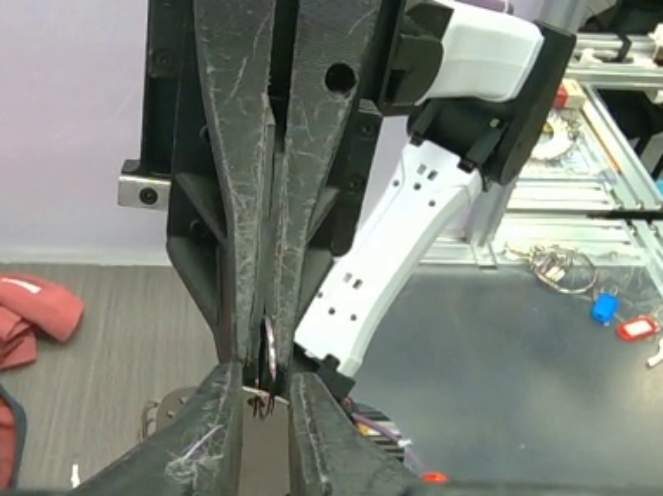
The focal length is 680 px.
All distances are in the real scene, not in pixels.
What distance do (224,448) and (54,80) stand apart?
68.0 centimetres

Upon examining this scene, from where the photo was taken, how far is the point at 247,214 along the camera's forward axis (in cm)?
15.9

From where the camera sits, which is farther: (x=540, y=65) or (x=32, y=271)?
(x=32, y=271)

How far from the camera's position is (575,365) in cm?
76.1

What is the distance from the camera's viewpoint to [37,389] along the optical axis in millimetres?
648

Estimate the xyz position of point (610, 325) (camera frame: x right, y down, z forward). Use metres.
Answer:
(0.322, 0.091, 0.813)

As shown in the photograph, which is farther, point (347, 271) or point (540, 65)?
point (347, 271)

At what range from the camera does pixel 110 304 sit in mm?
742

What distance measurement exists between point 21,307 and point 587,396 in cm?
59.4

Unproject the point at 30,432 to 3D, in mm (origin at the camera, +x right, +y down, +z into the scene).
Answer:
(-287, 175, 613)

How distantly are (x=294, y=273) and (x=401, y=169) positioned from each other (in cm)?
40.5

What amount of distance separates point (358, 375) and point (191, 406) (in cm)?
61.2

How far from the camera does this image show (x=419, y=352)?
0.748 metres

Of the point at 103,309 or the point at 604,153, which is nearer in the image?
the point at 103,309

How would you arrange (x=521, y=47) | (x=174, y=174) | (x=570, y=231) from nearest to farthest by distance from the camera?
(x=174, y=174), (x=521, y=47), (x=570, y=231)

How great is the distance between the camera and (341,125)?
17.3 centimetres

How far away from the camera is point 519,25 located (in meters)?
0.474

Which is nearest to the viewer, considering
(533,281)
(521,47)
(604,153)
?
(521,47)

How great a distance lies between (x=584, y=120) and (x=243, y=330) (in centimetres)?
108.5

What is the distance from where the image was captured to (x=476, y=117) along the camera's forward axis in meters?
0.533

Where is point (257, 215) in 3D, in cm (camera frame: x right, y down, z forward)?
(-1.7, -0.7, 16.0)

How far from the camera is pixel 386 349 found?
29.29 inches

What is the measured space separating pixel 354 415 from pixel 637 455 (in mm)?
284
